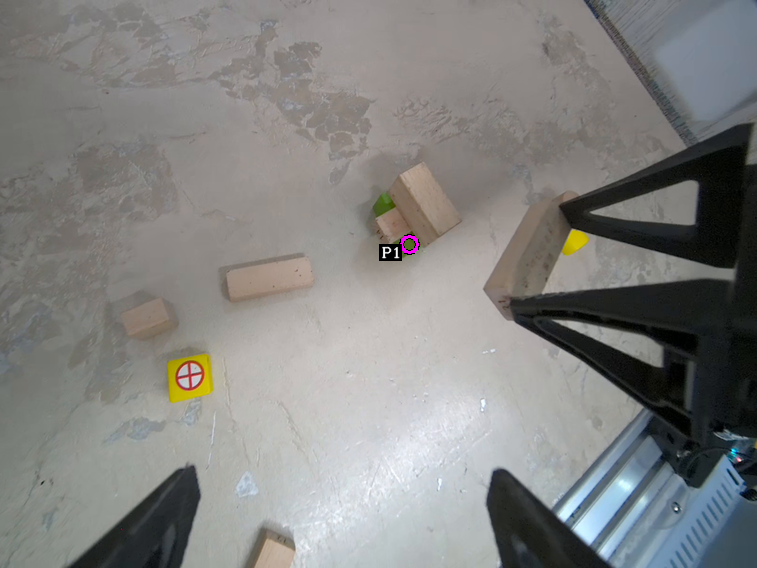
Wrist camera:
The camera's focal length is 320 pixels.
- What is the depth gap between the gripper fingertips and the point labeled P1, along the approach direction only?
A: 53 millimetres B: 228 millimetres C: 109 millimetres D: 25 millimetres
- B
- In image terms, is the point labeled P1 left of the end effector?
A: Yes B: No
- B
